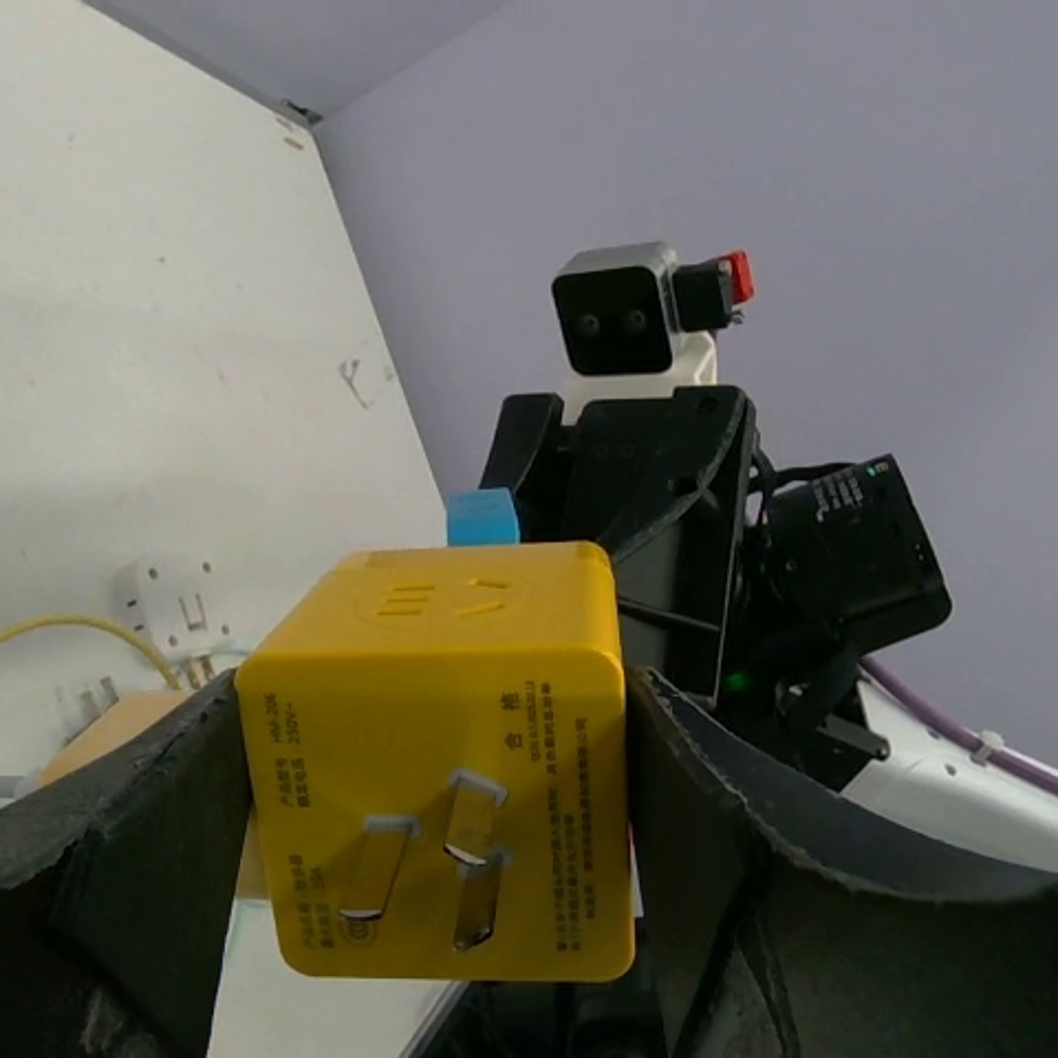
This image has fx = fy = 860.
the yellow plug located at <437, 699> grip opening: 6 centimetres
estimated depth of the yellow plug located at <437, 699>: 13 centimetres
